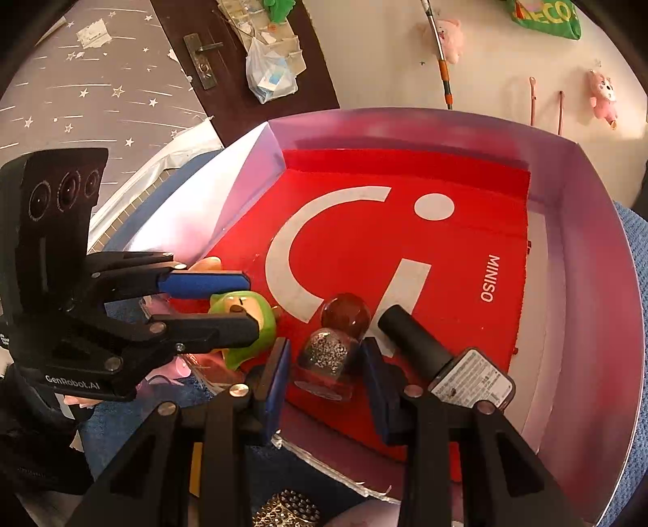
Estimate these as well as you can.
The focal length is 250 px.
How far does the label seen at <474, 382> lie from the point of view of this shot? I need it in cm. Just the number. 8.4
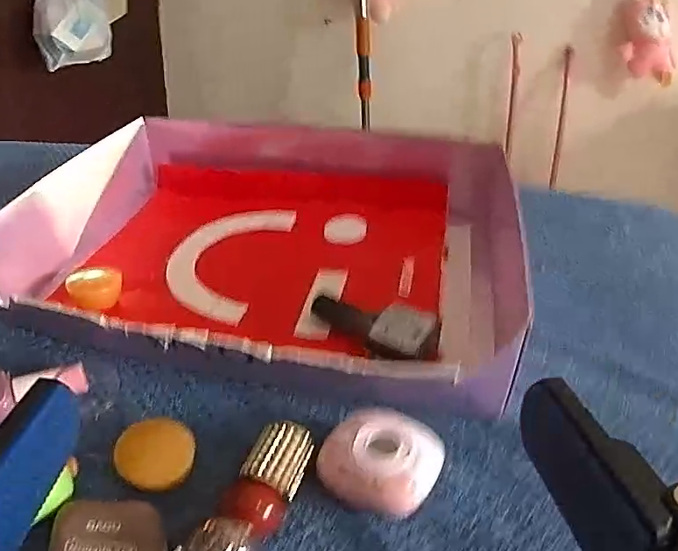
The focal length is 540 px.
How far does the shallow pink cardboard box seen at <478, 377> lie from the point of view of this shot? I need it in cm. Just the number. 23.9
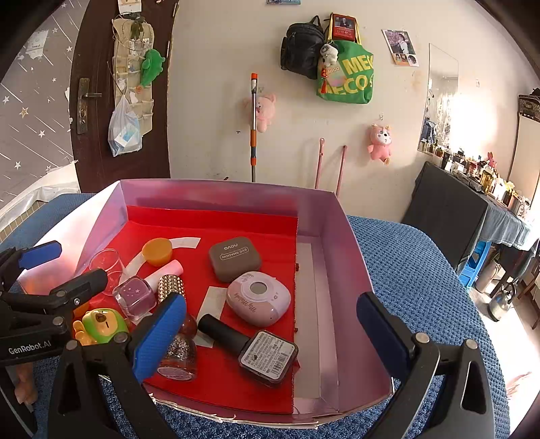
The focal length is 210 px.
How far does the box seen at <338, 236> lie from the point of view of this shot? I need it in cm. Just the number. 20.0
